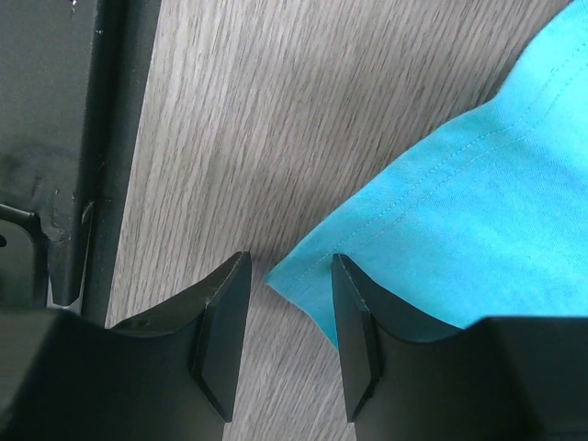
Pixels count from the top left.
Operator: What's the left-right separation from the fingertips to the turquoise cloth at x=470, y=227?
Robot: It comes to 7.3 cm right.
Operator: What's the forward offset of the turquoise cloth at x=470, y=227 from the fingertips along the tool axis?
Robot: 0.8 cm forward.
